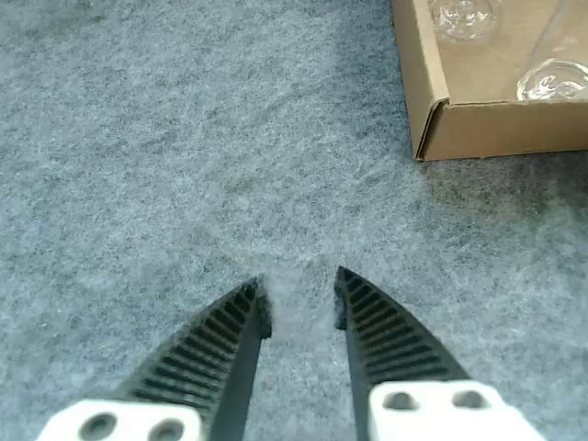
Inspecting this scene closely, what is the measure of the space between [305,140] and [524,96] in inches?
3.88

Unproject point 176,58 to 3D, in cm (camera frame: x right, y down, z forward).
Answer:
(-5.9, -8.2, 21.4)

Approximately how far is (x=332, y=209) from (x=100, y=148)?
4.49 inches

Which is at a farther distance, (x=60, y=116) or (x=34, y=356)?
(x=60, y=116)

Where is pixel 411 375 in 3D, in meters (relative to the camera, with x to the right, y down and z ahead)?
(0.024, 0.032, 0.084)

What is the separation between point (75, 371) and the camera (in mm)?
160

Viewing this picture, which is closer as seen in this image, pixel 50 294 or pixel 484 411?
pixel 484 411

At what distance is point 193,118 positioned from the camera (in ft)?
0.651

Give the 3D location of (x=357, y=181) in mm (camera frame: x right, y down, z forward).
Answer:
(28, -16, 177)

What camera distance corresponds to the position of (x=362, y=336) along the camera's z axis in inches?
3.90

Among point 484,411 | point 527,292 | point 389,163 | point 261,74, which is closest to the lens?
point 484,411

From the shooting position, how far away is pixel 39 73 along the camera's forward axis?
0.721 feet

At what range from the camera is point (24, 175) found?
19.6cm

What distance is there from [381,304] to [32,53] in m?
0.231

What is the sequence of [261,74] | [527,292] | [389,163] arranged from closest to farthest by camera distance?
[527,292]
[389,163]
[261,74]

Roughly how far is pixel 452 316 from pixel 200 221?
0.351ft

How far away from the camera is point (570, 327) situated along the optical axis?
148mm

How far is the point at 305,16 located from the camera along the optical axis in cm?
21.6

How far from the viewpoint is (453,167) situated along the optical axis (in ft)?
0.576

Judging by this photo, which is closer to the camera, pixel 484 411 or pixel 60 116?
pixel 484 411

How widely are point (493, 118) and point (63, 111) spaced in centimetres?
19.6

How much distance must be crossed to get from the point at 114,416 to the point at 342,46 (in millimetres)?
187

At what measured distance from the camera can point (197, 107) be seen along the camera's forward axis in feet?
0.658
